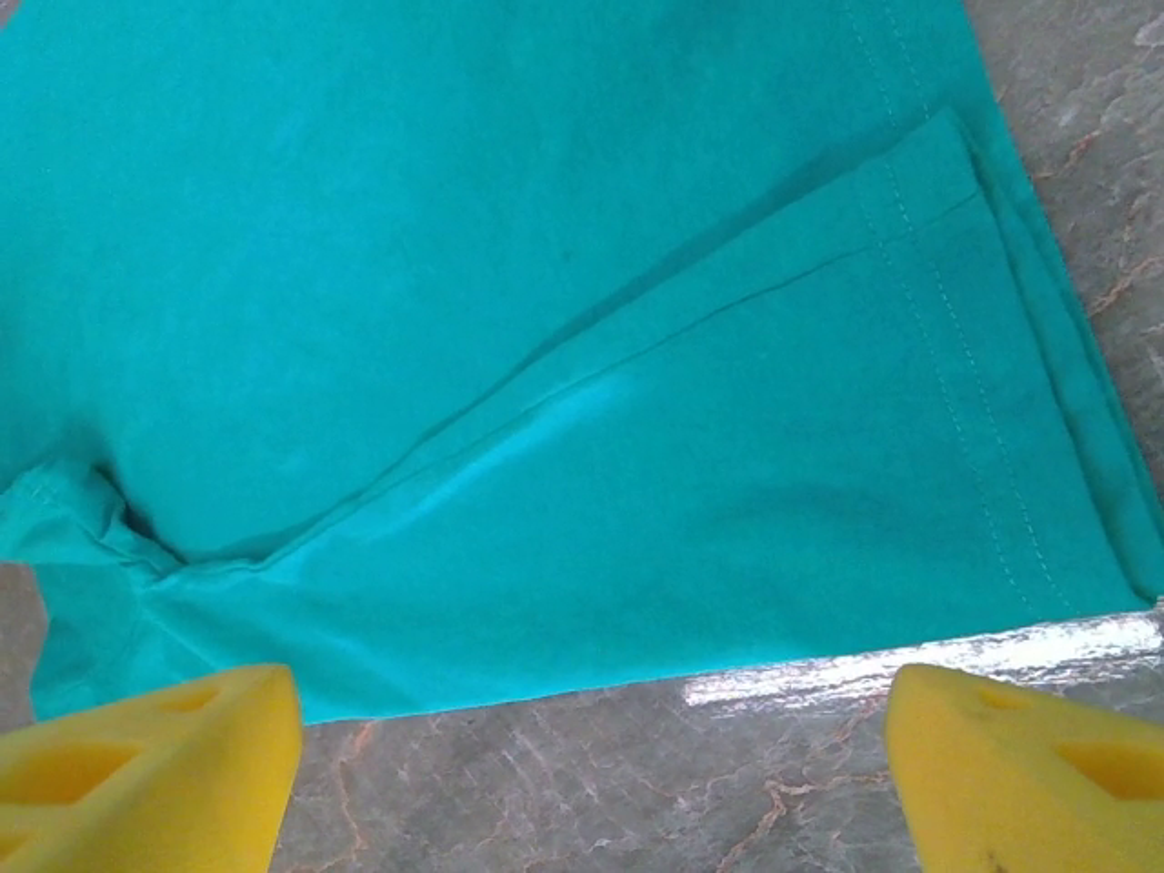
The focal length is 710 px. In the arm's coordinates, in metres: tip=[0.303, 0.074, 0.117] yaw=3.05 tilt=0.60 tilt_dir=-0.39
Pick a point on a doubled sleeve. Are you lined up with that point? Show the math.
Doubled sleeve: pixel (766, 471)
Going straight down, the gripper lands at: (813, 479)
Gap right in the image ≈ -0.012 m
Gap up in the image ≈ 0.000 m
Image right, in the arm's axes = (cos(yaw), sin(yaw)) = (cos(3.05), sin(3.05)) = (-0.996, 0.091)
Image up, in the arm's axes = (-sin(yaw), cos(yaw)) = (-0.091, -0.996)
Move = gap right × image right + gap up × image up = -0.012 × (-0.996, 0.091) + 0.000 × (-0.091, -0.996) = (0.012, -0.001) m
New position = tip + move = (0.303, 0.074) + (0.012, -0.001) = (0.315, 0.073) m
Length of the move = √(0.012² + (-0.001)²) = 0.012 m
Lined up (within 0.02 m)? 0.012 < 0.02, so yes
